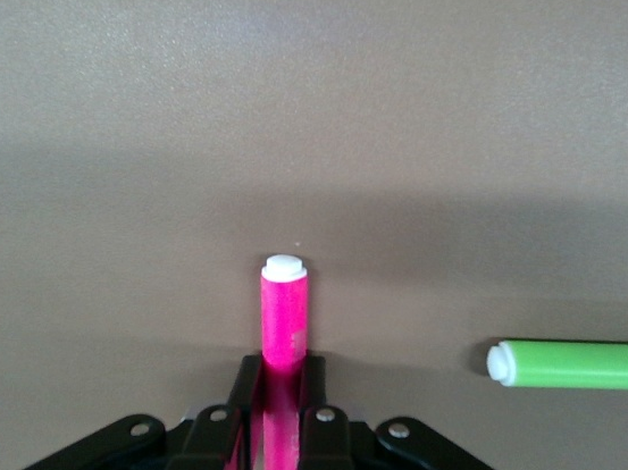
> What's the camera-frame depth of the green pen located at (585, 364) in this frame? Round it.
Looks like 15 cm.
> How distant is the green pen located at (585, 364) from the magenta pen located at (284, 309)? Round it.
Looks like 10 cm.
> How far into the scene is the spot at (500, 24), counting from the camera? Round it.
13 cm from the camera.
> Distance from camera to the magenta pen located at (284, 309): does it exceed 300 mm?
no
